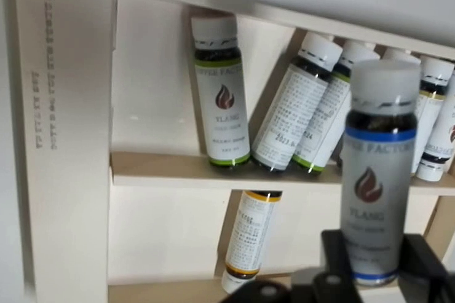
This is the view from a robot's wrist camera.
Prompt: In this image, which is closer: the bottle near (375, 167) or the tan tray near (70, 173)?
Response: bottle

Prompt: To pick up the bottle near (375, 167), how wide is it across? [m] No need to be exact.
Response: 0.02

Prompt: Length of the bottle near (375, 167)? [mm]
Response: 76

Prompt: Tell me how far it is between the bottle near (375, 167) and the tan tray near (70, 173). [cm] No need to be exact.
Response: 15

